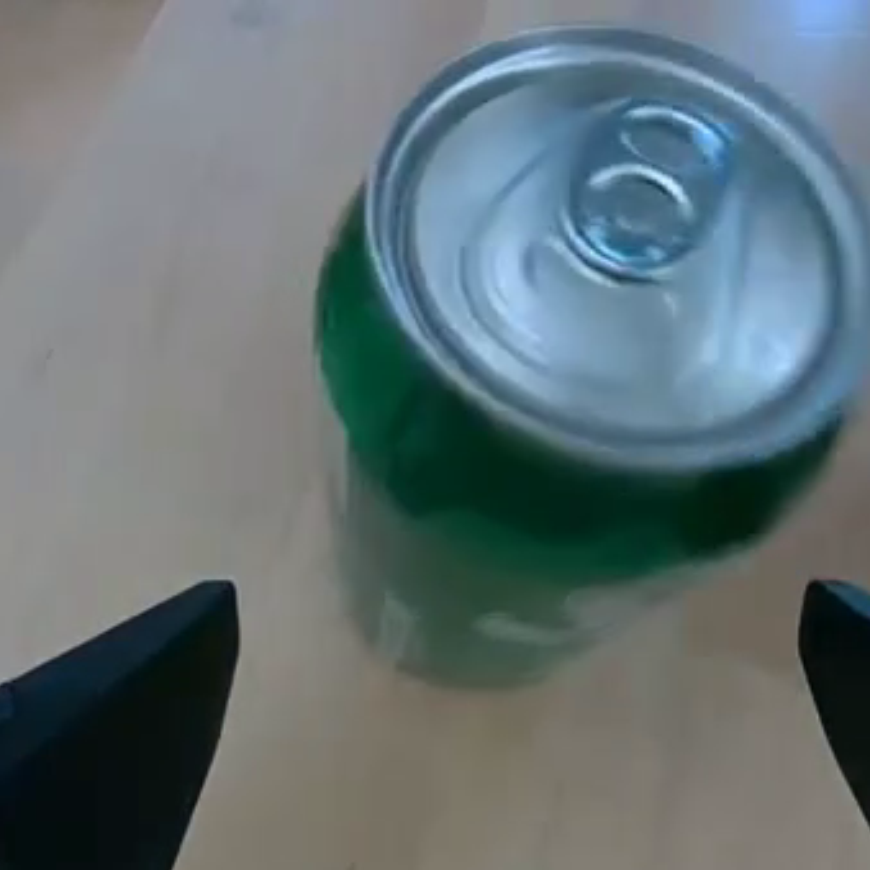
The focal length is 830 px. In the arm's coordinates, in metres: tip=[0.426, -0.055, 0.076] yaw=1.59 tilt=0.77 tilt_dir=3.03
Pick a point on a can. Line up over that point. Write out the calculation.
Can: at (606, 337)
Going straight down, the gripper lands at: (432, 706)
Error right in the picture ≈ 0.008 m
Error up in the picture ≈ 0.027 m
Picture right, in the arm's axes = (cos(yaw), sin(yaw)) = (cos(1.59), sin(1.59)) = (-0.019, 1.000)
Picture up, in the arm's axes = (-sin(yaw), cos(yaw)) = (-1.000, -0.019)
Move = error right × picture right + error up × picture up = 0.008 × (-0.019, 1.000) + 0.027 × (-1.000, -0.019) = (-0.027, 0.007) m
Goal = tip + move = (0.426, -0.055) + (-0.027, 0.007) = (0.399, -0.048) m
Length of the move = √((-0.027)² + 0.007²) = 0.028 m
Already lined up (within 0.02 m)? 0.028 ≥ 0.02, so no
